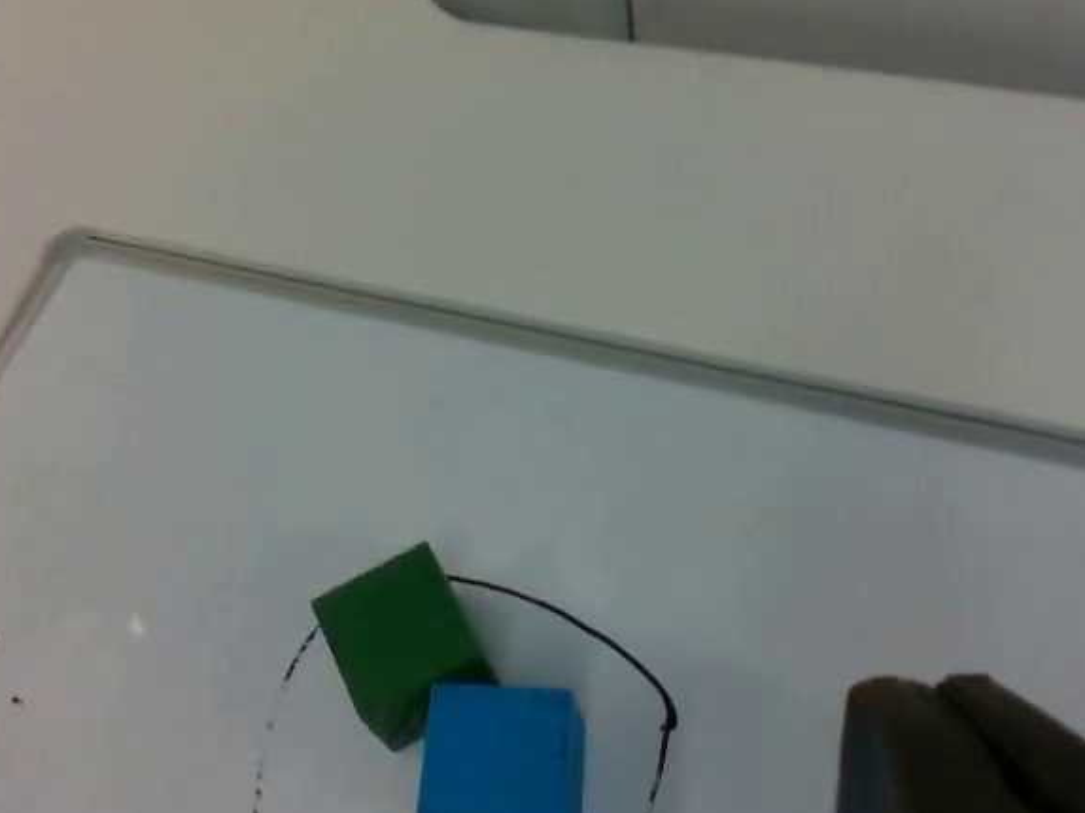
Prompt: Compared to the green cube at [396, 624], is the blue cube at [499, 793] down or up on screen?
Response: down

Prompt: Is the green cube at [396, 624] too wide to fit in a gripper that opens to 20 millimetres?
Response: yes

